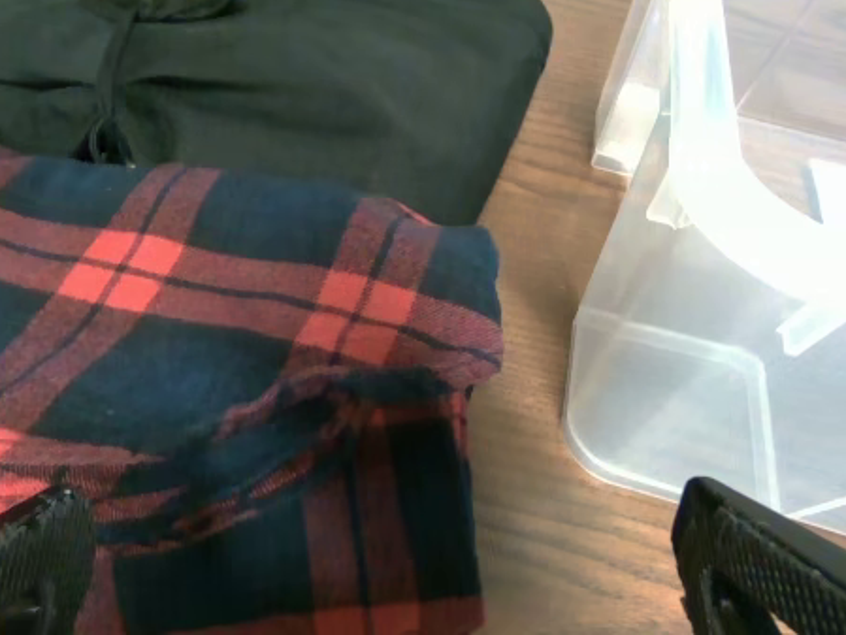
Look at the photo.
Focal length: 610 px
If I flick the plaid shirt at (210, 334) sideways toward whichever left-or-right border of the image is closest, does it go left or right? Left.
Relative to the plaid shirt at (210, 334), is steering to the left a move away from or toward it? Toward.
